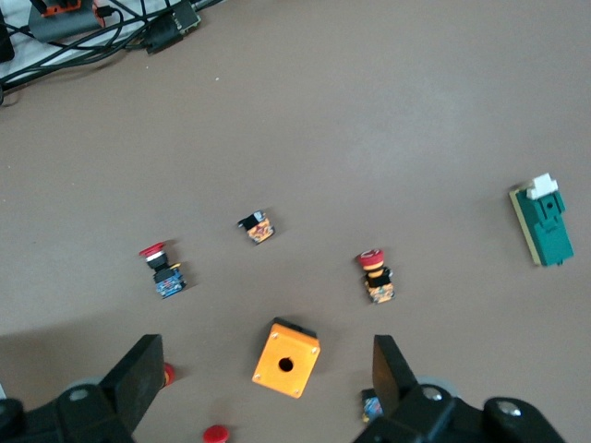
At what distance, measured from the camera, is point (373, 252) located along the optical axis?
0.526 metres

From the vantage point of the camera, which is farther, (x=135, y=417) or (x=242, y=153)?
(x=242, y=153)

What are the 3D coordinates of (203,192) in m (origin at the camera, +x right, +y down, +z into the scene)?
(-0.142, -0.050, 0.537)

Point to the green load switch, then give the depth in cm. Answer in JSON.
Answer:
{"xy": [543, 221], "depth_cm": 50.9}

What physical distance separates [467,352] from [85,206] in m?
0.631

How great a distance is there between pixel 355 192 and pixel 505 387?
0.390 meters

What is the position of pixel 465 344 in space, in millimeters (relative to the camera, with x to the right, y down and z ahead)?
(262, 187, 556)

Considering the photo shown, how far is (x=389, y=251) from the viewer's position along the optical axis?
1.787ft

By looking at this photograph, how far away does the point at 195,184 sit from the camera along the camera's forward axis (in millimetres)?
536

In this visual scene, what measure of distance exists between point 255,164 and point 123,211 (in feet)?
0.697

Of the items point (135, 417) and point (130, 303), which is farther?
point (130, 303)

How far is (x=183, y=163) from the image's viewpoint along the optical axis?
534 millimetres

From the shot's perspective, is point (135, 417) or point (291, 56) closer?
point (135, 417)

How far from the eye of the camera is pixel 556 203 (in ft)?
1.635

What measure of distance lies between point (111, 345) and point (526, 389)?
2.158 feet

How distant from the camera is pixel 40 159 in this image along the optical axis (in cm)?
53.2

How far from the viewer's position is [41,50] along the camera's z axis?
0.522 metres

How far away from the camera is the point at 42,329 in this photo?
0.552 metres
